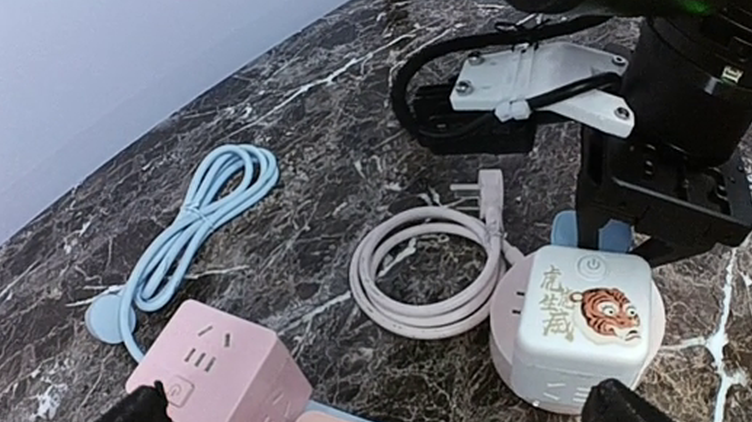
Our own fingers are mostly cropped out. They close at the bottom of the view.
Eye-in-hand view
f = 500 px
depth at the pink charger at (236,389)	0.19 meters
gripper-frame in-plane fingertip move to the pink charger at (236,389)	0.06 meters to the left, then 0.08 meters down
